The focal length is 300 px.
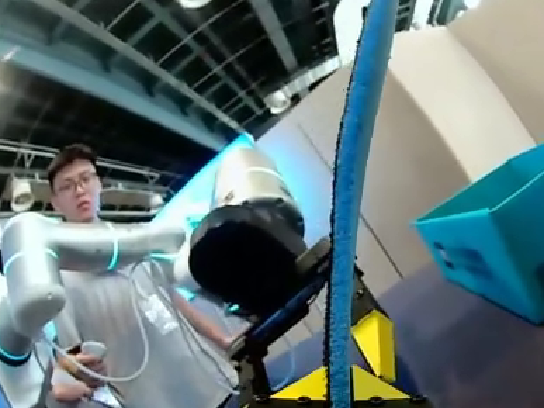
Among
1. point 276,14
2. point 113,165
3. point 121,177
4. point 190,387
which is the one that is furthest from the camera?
point 121,177

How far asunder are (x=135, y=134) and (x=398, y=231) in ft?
16.938

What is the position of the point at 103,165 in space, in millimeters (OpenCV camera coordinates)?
(-3373, -895, 5177)

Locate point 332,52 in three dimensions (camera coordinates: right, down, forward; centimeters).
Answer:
(104.7, -317.4, 550.2)

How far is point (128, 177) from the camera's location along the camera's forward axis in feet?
19.583

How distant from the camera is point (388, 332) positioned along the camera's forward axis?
152 mm

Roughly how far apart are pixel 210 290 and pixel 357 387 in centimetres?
16.3

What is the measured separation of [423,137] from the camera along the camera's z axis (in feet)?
4.775

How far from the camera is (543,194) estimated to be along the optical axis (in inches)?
8.03

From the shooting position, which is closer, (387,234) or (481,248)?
(481,248)

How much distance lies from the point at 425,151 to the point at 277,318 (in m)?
1.544

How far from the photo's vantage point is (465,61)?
1537mm

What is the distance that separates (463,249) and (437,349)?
143 millimetres

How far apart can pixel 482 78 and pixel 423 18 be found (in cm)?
453.6

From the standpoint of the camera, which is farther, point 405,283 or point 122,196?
point 122,196

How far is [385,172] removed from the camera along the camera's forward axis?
166.2 centimetres

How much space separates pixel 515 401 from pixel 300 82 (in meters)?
6.519

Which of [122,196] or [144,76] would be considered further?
[122,196]

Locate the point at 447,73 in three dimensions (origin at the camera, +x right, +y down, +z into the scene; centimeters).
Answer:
(101.6, -87.5, 149.4)

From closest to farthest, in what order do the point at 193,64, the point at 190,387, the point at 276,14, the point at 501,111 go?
the point at 190,387, the point at 501,111, the point at 276,14, the point at 193,64

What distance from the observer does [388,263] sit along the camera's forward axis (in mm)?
1747

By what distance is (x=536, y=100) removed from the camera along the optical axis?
1.300 m

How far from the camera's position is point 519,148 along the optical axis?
1.378m
